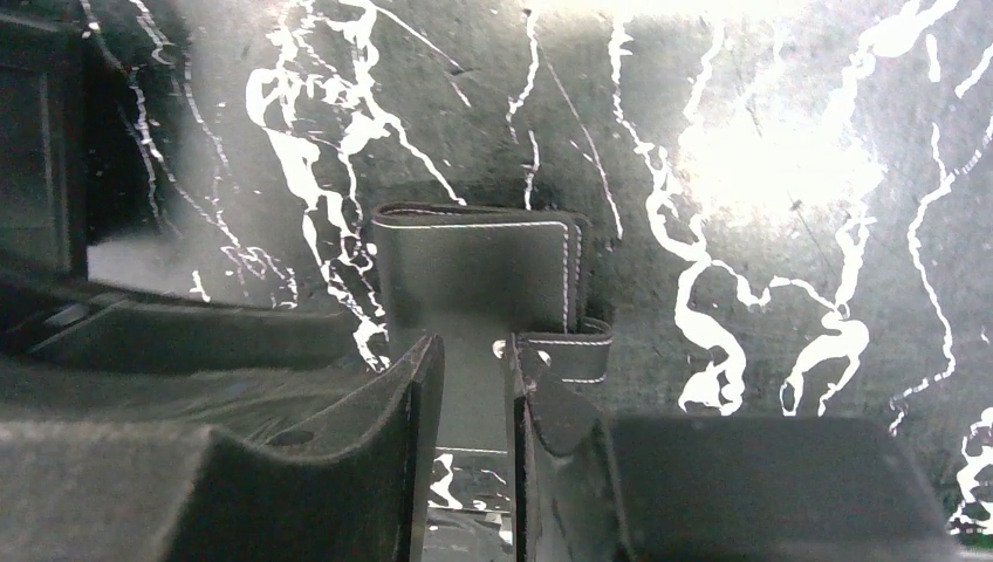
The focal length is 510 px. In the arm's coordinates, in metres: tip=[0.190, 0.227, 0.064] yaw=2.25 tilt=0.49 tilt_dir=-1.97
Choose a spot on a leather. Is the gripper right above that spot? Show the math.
Leather: at (484, 272)
Going straight down, the gripper lands at: (496, 297)
Error right in the image ≈ -0.004 m
Error up in the image ≈ 0.010 m
Image right, in the arm's axes = (cos(yaw), sin(yaw)) = (cos(2.25), sin(2.25)) = (-0.628, 0.778)
Image up, in the arm's axes = (-sin(yaw), cos(yaw)) = (-0.778, -0.628)
Move = error right · image right + error up · image up = -0.004 · (-0.628, 0.778) + 0.010 · (-0.778, -0.628) = (-0.005, -0.009) m
Target = tip + move = (0.190, 0.227) + (-0.005, -0.009) = (0.185, 0.218) m
Length of the move = √((-0.005)² + (-0.009)²) = 0.010 m
Lined up (within 0.02 m)? 0.010 < 0.02, so yes
